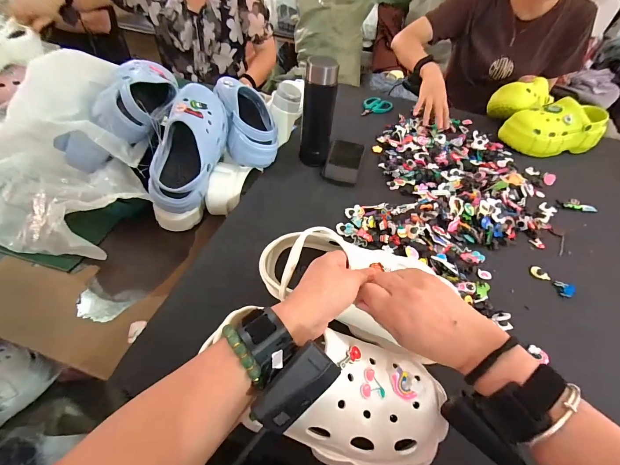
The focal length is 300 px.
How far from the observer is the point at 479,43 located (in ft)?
3.035

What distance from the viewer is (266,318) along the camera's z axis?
10.28 inches

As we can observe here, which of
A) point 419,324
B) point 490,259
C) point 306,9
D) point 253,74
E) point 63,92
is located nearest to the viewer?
point 419,324

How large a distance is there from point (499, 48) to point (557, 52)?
5.94 inches

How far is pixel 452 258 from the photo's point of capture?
0.500 m

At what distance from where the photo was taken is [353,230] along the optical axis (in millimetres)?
532

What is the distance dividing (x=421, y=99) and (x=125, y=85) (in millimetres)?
693

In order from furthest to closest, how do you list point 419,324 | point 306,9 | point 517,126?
point 306,9
point 517,126
point 419,324

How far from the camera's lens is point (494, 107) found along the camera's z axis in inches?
32.99

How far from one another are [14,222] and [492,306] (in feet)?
2.832

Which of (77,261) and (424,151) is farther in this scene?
(424,151)

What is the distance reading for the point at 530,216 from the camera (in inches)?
23.04

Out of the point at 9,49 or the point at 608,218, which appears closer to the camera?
the point at 608,218

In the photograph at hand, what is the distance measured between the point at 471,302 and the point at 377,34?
240.1 cm

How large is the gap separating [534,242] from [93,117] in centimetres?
86.2

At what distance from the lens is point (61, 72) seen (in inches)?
25.45

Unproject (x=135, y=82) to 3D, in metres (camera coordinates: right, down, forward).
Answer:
(-0.350, -0.301, 0.596)

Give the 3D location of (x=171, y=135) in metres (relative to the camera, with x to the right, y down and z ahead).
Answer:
(-0.262, -0.184, 0.562)

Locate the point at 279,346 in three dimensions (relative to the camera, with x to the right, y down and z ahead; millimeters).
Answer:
(-26, 99, 258)

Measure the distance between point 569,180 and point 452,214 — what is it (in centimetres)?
36.3

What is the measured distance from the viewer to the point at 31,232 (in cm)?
53.5

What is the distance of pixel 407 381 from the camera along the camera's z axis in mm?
297
